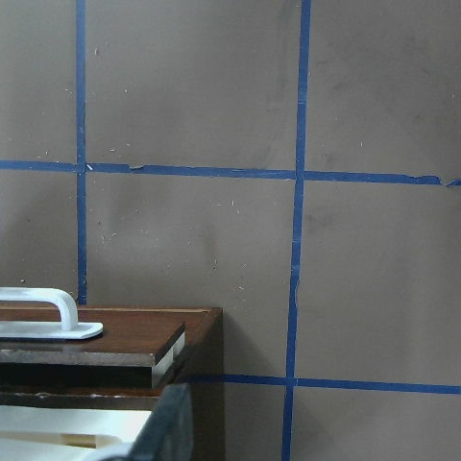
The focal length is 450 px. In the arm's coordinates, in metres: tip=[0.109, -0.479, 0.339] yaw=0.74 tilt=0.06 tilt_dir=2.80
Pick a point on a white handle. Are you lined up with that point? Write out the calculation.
White handle: pixel (56, 297)
Where the gripper would land: (312, 267)
Error right in the picture ≈ -0.218 m
Error up in the picture ≈ -0.003 m
Picture right, in the arm's axes = (cos(yaw), sin(yaw)) = (cos(0.74), sin(0.74)) = (0.738, 0.674)
Picture up, in the arm's axes = (-sin(yaw), cos(yaw)) = (-0.674, 0.738)
Move = error right * picture right + error up * picture up = -0.218 * (0.738, 0.674) + (-0.003) * (-0.674, 0.738) = (-0.159, -0.149) m
Goal = tip + move = (0.109, -0.479) + (-0.159, -0.149) = (-0.050, -0.628) m
Distance to move = sqrt((-0.159)^2 + (-0.149)^2) = 0.218 m
Lined up (within 0.02 m)? 0.218 >= 0.02, so no
